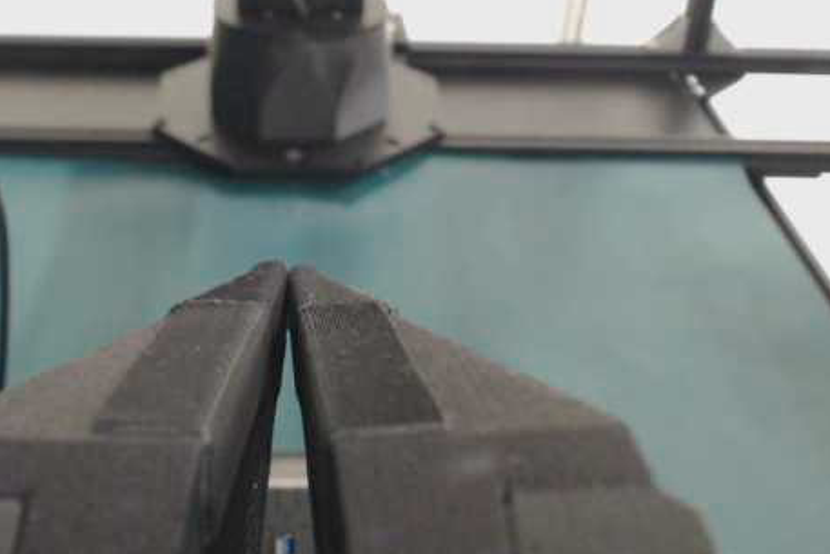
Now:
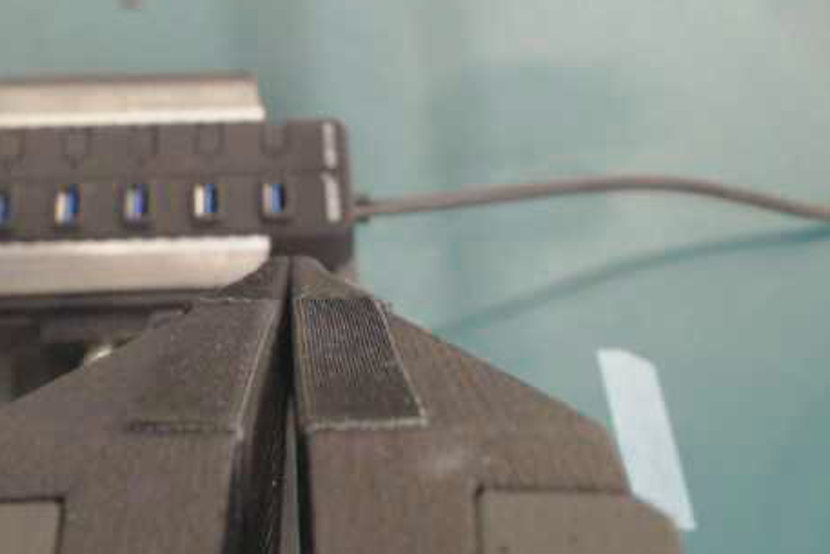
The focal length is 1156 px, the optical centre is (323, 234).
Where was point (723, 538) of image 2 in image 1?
out of view
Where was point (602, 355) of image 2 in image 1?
out of view
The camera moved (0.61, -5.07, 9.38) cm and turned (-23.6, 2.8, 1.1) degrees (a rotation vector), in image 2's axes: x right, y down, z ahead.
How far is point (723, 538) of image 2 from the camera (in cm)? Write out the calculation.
In image 1: out of view, so can't triangulate
Estimated depth ≈ 35.6 cm
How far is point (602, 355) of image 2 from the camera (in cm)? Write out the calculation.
In image 1: out of view, so can't triangulate
Estimated depth ≈ 39.3 cm
